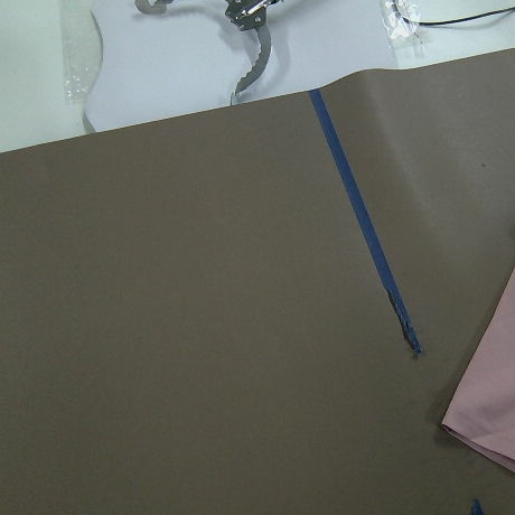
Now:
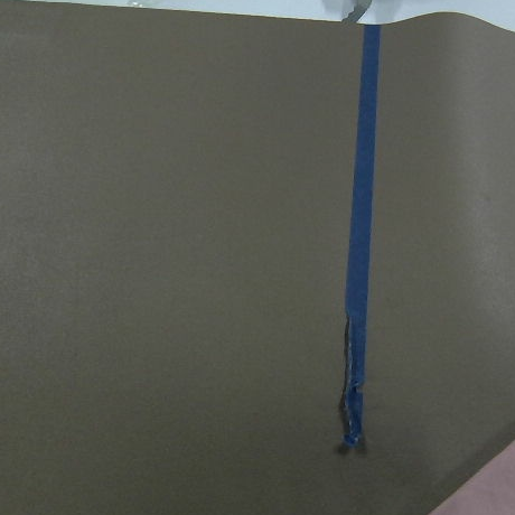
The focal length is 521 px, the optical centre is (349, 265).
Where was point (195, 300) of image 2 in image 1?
[303, 311]
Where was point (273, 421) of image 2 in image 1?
[376, 357]
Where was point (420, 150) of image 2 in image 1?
[382, 175]
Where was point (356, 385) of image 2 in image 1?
[407, 324]
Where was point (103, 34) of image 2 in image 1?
[135, 152]
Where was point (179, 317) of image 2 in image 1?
[300, 324]
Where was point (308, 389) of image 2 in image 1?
[385, 335]
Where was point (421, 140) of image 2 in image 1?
[380, 168]
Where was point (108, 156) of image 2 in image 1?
[198, 242]
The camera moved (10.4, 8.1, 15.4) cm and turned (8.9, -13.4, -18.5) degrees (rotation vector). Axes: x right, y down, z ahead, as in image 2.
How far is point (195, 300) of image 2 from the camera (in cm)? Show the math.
Same point in image 1: (303, 311)
Lens distortion: small
Corrected for the turn = (303, 311) rotated by (-8.9, 13.4, 18.5) degrees = (398, 396)
Shift in x = 398 - 195 = 203 px
Pixels from centre = 398 - 349 = 49 px
Depth = (focal length * move right - pixels from centre * move ahead) / shift = (521 * 10.4 - 49 * 15.4) / 203 = (5418.4 - 754.6) / 203 = 4663.8 / 203 = 23.0 cm
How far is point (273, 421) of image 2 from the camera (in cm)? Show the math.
Same point in image 1: (376, 357)
Lens distortion: small
Corrected for the turn = (376, 357) rotated by (-8.9, 13.4, 18.5) degrees = (456, 472)
Shift in x = 456 - 273 = 183 px
Pixels from centre = 456 - 349 = 107 px
Depth = (focal length * move right - pixels from centre * move ahead) / shift = (521 * 10.4 - 107 * 15.4) / 183 = (5418.4 - 1647.8) / 183 = 3770.6 / 183 = 20.6 cm
